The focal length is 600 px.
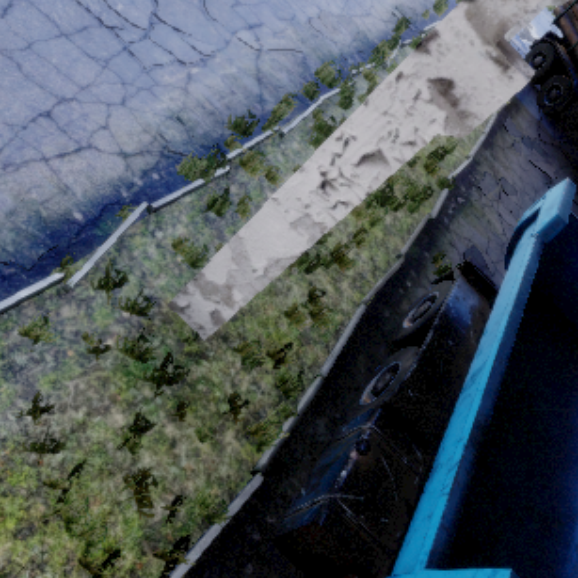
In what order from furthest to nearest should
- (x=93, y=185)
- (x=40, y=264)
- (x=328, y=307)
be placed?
(x=328, y=307)
(x=93, y=185)
(x=40, y=264)

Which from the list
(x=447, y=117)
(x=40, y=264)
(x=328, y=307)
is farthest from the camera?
(x=328, y=307)

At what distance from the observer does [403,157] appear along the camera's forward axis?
4794 millimetres

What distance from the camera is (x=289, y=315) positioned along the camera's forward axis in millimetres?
8258

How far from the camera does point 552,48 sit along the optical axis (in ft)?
56.5

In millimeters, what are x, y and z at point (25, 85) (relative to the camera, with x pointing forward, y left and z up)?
(7774, 3173, 2560)

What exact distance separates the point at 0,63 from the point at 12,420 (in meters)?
4.36

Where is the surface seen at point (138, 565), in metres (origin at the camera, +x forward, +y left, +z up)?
(6.16, 1.27, -2.41)

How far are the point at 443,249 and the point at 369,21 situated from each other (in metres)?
6.42

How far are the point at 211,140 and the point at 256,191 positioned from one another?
99 cm

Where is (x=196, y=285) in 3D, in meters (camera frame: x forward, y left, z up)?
(7.01, 0.96, 0.10)

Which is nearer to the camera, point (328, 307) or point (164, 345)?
point (164, 345)

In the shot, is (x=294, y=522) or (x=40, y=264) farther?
(x=40, y=264)

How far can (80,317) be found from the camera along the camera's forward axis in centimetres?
687

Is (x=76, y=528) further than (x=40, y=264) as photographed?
No

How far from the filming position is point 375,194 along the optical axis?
10302 mm

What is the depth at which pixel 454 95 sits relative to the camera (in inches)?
168

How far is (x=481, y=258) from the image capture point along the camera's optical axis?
11.4 meters

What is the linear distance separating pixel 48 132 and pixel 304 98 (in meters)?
4.71

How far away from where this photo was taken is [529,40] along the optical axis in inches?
799

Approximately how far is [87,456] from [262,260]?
7.89ft

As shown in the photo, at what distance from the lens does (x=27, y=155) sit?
7.38 metres

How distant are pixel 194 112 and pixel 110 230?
8.35ft
